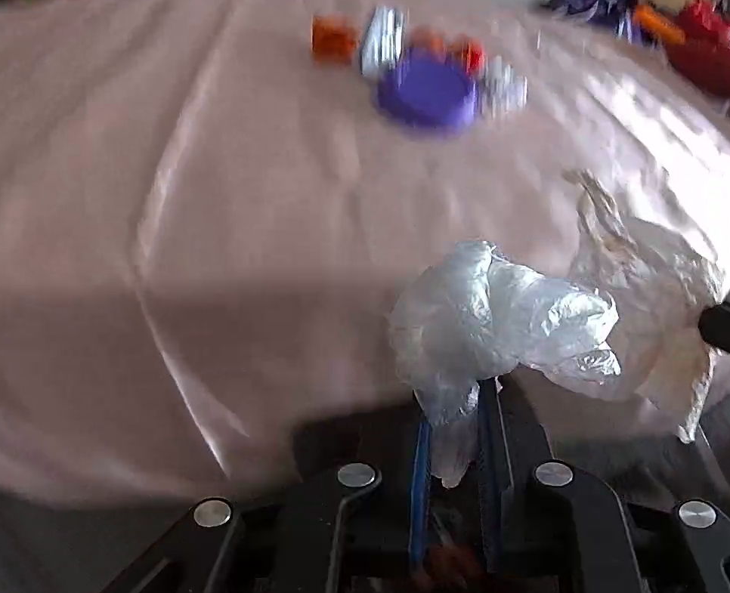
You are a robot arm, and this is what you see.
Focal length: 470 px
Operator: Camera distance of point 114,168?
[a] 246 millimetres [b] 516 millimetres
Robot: a
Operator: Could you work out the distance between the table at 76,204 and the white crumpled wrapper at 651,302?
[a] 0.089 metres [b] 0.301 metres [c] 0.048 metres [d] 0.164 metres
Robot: b
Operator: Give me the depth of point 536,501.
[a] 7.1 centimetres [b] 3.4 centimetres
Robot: a
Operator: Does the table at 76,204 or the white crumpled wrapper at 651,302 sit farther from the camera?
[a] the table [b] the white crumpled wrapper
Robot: a
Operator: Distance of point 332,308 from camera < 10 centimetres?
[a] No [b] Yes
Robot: a
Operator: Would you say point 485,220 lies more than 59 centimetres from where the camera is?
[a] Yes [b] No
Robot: b
